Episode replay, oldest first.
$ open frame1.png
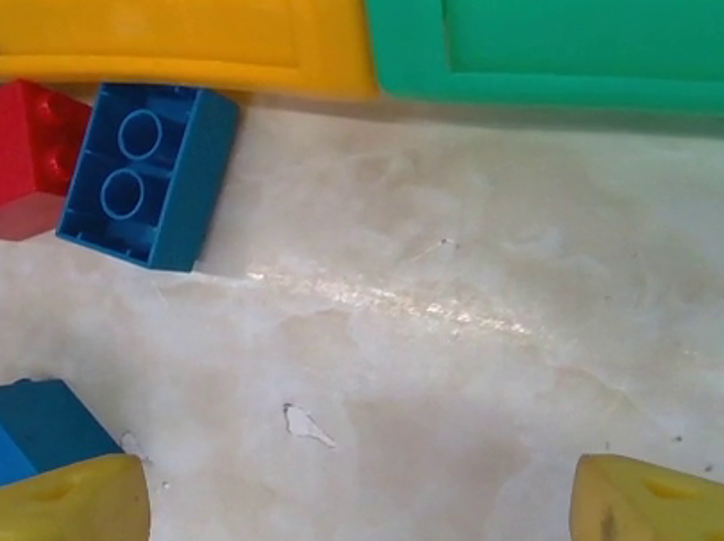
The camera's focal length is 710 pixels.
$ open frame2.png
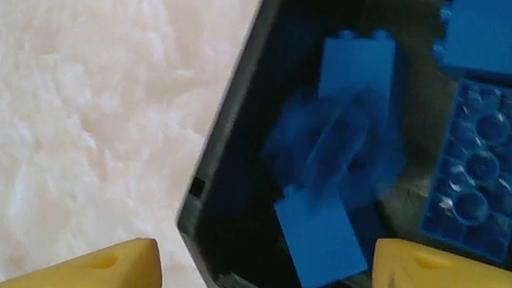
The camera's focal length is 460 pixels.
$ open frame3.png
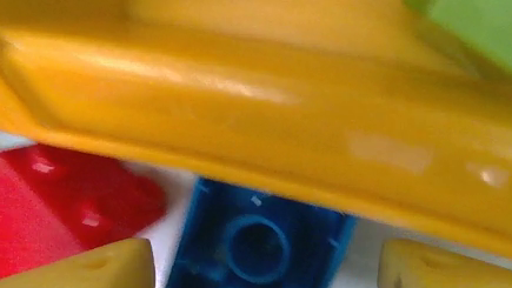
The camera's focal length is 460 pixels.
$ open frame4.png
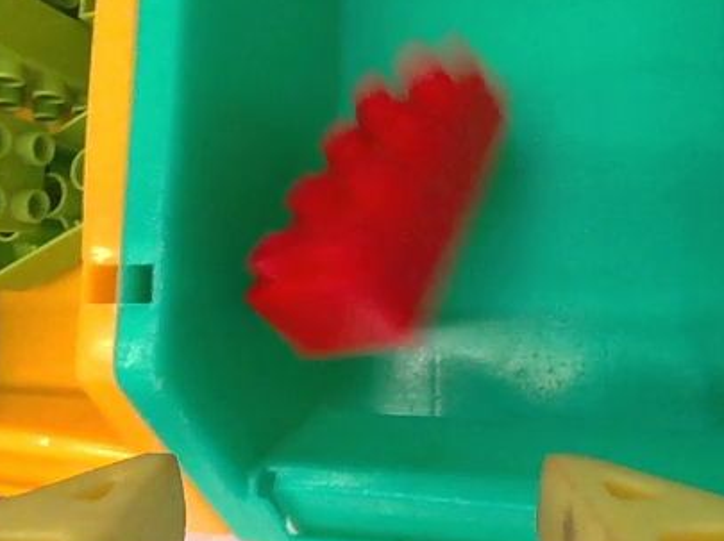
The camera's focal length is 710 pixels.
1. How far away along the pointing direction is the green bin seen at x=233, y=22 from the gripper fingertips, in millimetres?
80 mm
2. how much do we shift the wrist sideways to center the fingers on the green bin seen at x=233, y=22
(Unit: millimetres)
26 mm to the left
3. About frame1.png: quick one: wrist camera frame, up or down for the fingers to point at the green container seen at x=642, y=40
up
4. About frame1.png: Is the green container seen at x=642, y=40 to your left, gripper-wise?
nope
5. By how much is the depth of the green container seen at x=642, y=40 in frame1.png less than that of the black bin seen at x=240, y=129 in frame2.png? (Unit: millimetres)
54 mm
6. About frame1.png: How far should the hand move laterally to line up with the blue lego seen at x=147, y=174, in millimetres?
55 mm to the left
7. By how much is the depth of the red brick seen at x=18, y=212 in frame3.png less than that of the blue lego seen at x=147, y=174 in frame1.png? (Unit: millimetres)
92 mm
